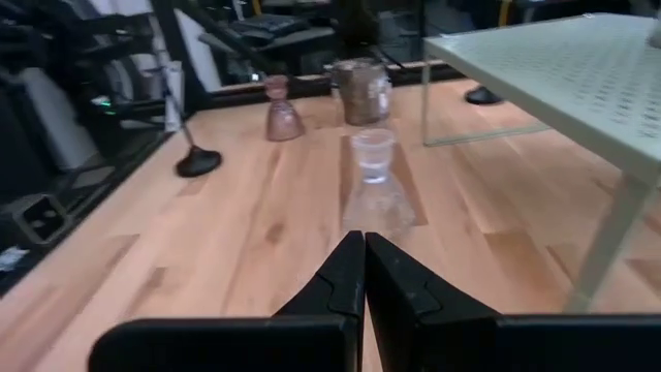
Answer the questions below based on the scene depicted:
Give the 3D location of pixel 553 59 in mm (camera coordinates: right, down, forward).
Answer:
(180, -106, 277)

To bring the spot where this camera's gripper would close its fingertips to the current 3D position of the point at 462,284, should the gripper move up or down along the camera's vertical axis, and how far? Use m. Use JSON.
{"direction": "down", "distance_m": 0.060}

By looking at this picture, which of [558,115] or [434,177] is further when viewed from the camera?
[434,177]

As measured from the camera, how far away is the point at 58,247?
14.78 inches

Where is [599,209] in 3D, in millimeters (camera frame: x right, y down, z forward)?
(254, 22, 321)

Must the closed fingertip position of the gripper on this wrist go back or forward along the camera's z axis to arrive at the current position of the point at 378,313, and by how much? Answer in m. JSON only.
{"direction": "back", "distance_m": 0.025}

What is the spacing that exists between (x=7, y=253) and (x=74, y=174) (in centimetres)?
21.1

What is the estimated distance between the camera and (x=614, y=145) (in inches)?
6.09

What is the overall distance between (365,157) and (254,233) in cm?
14.6

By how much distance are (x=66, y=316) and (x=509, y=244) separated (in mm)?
393

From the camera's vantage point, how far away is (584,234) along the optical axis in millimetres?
296

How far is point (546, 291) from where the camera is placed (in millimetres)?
251

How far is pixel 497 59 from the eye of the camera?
29.3 cm

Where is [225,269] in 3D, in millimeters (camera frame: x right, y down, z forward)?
(-104, 78, 314)

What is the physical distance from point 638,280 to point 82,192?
2.072ft

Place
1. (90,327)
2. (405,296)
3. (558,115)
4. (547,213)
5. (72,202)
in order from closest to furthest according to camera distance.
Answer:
1. (405,296)
2. (558,115)
3. (90,327)
4. (547,213)
5. (72,202)

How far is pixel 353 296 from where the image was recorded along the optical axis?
0.064 meters

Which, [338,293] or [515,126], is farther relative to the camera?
[515,126]

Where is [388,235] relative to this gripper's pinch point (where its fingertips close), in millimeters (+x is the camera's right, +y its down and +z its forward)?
(41, 29, 218)

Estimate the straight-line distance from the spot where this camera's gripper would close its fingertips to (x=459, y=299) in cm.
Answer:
4.8

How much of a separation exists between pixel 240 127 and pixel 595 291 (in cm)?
57.6

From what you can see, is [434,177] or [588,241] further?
[434,177]

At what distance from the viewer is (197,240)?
1.168 ft

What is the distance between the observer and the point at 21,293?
319 mm

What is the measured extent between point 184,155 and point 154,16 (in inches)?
12.23

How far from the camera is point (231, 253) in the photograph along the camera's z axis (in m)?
0.332

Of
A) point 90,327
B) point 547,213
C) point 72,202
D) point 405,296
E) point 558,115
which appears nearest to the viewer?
point 405,296
